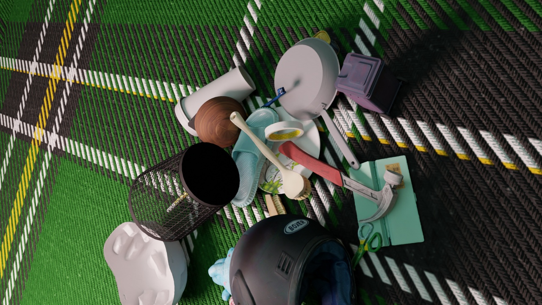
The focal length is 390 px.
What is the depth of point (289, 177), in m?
0.901
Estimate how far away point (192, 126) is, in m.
1.091
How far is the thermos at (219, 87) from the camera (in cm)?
112.0
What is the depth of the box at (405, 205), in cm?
83.9
